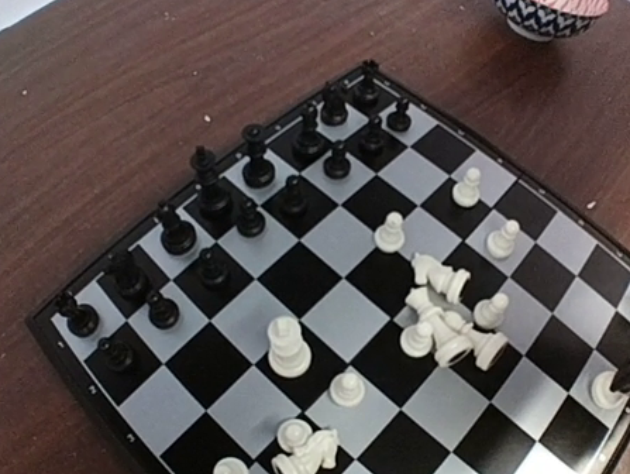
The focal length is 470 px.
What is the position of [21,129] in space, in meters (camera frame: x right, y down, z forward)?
(-0.232, -0.087, 0.322)

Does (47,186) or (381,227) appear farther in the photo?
(47,186)

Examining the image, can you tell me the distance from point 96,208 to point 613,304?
0.320 metres

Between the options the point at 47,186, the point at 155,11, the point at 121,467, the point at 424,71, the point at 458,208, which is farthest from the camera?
the point at 155,11

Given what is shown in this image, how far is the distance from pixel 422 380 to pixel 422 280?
0.050m

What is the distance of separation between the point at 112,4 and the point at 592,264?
1.536 feet

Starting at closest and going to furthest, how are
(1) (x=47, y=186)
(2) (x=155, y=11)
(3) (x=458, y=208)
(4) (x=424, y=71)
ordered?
(3) (x=458, y=208)
(1) (x=47, y=186)
(4) (x=424, y=71)
(2) (x=155, y=11)

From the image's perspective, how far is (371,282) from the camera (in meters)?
0.239

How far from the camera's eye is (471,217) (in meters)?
0.260

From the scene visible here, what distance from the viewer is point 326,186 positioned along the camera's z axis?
0.269 m

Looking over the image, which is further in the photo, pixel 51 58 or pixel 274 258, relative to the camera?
pixel 51 58

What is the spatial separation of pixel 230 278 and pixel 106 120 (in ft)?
0.576

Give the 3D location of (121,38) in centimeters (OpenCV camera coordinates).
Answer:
(-17.2, -17.5, 37.4)

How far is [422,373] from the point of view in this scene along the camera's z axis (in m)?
0.215

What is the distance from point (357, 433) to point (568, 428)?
0.351 ft

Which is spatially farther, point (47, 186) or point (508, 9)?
point (508, 9)

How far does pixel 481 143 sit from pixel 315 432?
20.7 centimetres

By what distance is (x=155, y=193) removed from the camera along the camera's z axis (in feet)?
0.945

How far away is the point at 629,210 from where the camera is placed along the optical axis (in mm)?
287

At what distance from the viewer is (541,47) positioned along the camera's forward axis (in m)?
0.380

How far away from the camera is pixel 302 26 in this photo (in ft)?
1.241

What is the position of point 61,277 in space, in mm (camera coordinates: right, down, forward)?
(-153, 22, 259)

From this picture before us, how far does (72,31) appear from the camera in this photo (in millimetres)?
386
